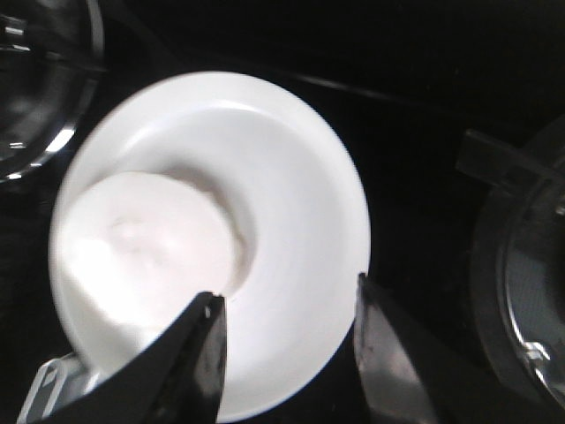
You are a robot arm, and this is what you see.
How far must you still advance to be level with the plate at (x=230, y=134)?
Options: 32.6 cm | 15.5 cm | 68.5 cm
15.5 cm
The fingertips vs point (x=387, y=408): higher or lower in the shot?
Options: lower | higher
higher
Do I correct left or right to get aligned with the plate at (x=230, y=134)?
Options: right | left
left
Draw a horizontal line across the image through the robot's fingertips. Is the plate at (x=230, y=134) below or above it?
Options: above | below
above
